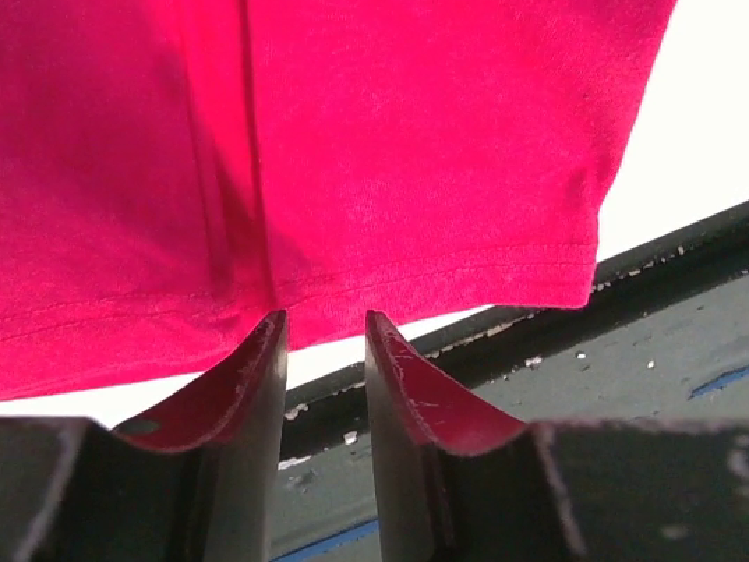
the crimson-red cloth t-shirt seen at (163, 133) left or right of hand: Left
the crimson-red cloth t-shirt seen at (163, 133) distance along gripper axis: 2.2cm
